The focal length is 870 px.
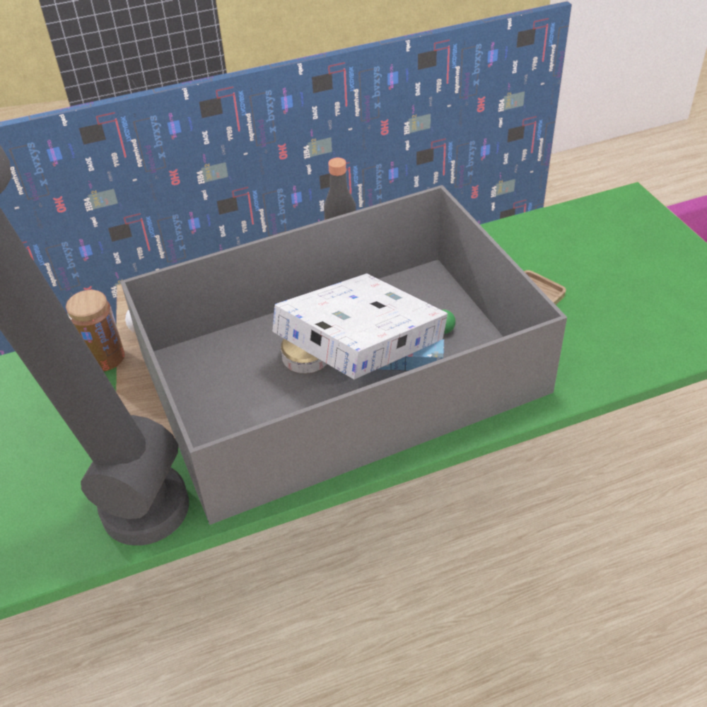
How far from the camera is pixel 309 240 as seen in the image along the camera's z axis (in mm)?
1542

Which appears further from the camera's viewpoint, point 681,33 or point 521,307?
point 681,33

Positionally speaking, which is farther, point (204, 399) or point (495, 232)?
point (495, 232)

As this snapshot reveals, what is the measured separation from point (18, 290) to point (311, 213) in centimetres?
112.6

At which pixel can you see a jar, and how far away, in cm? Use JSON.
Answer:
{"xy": [97, 327], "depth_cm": 145.5}

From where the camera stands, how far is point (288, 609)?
7.182 ft

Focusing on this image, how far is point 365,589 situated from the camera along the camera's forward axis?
2220 mm

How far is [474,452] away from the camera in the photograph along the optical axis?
1387mm

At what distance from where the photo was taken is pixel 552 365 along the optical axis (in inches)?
55.23

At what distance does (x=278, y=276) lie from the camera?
1566mm

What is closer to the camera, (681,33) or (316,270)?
(316,270)

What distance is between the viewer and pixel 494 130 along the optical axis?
2.098m

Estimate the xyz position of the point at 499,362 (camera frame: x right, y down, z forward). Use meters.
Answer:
(0.223, 0.014, 1.337)

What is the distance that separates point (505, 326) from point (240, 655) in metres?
1.106

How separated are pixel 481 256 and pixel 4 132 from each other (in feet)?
3.069

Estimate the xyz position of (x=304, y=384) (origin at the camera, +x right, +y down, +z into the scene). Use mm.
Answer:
(-84, 53, 1485)

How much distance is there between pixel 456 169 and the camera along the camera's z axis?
84.00 inches

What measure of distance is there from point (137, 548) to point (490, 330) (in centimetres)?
70.9
